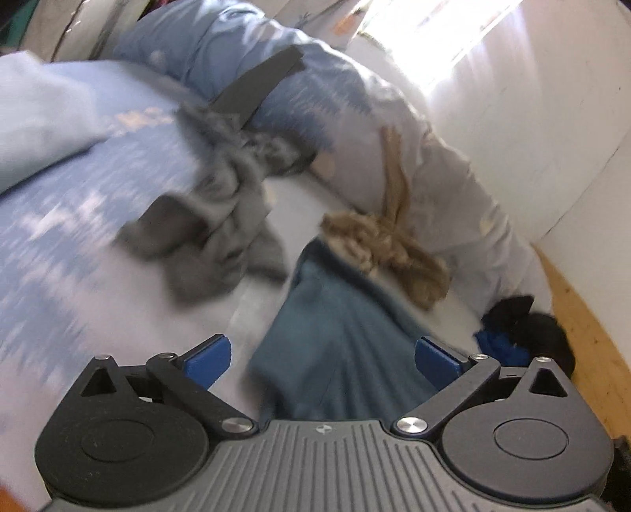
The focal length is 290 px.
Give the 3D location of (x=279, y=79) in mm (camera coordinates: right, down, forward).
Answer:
(-97, -409, 533)

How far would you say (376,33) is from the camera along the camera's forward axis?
1000 mm

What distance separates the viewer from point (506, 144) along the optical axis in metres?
1.169

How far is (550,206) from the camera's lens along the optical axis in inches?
50.94

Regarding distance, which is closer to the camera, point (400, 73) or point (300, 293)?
point (300, 293)

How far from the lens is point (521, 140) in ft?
3.739

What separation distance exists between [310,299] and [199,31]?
0.668 m

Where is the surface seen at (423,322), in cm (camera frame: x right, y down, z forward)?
(18.7, 9.9, 54.1)

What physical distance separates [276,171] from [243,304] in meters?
0.329

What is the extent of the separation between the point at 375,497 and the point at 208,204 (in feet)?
0.889

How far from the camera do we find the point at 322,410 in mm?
229

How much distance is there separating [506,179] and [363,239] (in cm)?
122.8

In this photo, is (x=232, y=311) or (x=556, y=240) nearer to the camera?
(x=232, y=311)

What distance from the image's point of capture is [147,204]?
0.264 metres

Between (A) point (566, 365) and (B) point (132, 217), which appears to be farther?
(A) point (566, 365)

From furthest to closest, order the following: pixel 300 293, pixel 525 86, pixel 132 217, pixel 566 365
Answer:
pixel 525 86
pixel 566 365
pixel 300 293
pixel 132 217

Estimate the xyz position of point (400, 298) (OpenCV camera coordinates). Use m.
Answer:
(0.137, 0.051, 0.531)

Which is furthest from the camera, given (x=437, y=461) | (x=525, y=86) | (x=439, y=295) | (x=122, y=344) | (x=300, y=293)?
(x=525, y=86)

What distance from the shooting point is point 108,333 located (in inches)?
6.20

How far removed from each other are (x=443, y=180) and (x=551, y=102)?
3.594 feet

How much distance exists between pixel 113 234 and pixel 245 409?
0.183 metres

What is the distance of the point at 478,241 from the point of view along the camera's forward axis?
826 mm

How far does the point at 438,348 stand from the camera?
117 mm
